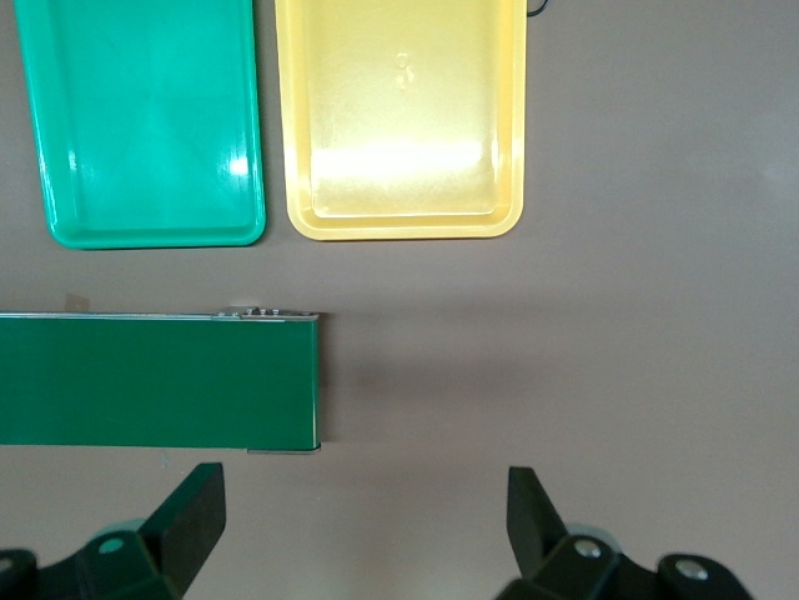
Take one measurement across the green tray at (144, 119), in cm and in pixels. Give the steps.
Real size ~ 25.2 cm
Edge pixels: (33, 129), (259, 114)
Apparent size = sqrt((259 - 33)**2 + (129 - 114)**2) = 226 px
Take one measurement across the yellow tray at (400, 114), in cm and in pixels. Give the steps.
Real size ~ 26.5 cm
Edge pixels: (282, 120), (524, 120)
Apparent size = 524 - 282 = 242 px
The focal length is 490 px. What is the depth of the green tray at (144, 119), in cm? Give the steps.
Depth = focal length * real size / apparent size = 490 * 25.2 / 226 = 54.6 cm
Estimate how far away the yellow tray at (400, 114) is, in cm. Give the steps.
Depth = focal length * real size / apparent size = 490 * 26.5 / 242 = 53.7 cm
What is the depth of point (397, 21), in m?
0.530
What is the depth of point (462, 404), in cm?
60.3
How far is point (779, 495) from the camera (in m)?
0.621
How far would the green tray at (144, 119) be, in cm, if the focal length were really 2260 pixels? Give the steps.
Depth = focal length * real size / apparent size = 2260 * 25.2 / 226 = 252.0 cm
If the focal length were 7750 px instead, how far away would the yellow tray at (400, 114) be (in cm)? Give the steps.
Depth = focal length * real size / apparent size = 7750 * 26.5 / 242 = 848.7 cm
